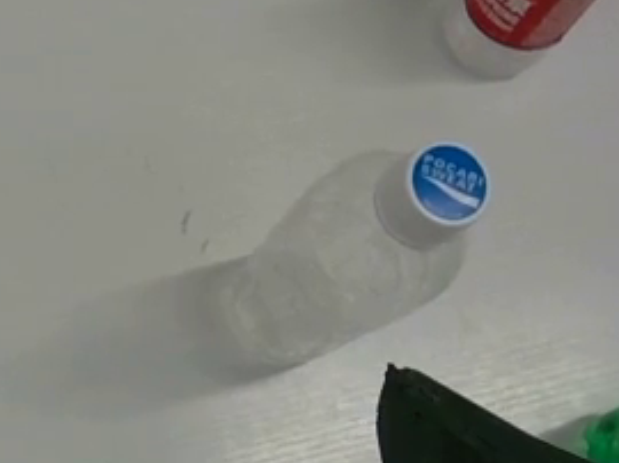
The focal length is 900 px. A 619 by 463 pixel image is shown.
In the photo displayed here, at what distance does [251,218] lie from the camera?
1.635 feet

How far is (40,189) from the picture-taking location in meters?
0.477

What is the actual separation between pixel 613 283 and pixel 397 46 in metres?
0.182

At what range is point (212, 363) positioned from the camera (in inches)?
18.42

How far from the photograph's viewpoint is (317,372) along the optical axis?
1.572ft

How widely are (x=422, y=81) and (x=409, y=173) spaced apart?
0.887 feet

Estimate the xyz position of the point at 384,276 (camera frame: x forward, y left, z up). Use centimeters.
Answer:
(31.9, -2.5, -1.6)

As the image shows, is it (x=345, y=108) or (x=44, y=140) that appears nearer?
(x=44, y=140)

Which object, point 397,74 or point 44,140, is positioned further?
point 397,74

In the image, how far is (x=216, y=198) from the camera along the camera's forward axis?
49.8cm

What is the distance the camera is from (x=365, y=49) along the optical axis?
54.8cm

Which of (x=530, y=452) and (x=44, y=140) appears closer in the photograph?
(x=530, y=452)

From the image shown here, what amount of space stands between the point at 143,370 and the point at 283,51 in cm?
20.5

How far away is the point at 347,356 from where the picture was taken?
0.485 meters

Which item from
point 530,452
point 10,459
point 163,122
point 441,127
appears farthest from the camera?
point 441,127

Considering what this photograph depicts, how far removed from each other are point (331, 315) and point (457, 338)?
0.165 metres

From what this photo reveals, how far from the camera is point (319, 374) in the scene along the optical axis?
1.572 feet

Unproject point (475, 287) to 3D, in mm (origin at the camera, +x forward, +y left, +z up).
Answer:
(514, -89, -31)

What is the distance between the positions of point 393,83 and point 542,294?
14.6cm

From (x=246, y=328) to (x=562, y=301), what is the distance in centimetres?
18.2

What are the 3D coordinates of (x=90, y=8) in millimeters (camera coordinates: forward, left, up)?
(518, 128, 131)

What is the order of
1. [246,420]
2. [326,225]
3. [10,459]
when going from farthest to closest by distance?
[246,420] → [10,459] → [326,225]

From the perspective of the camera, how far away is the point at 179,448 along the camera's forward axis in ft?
1.477
